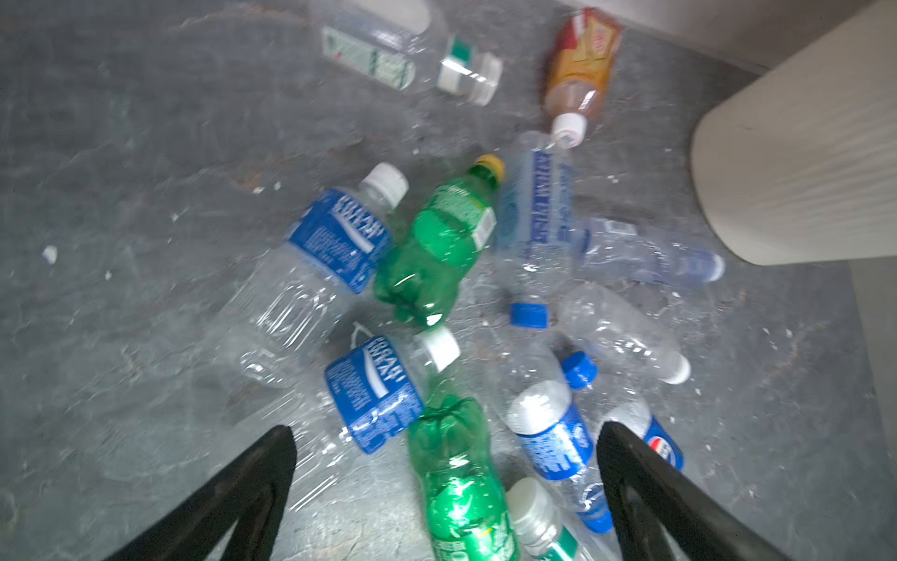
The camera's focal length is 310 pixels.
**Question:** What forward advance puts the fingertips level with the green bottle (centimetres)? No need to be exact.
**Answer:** 14

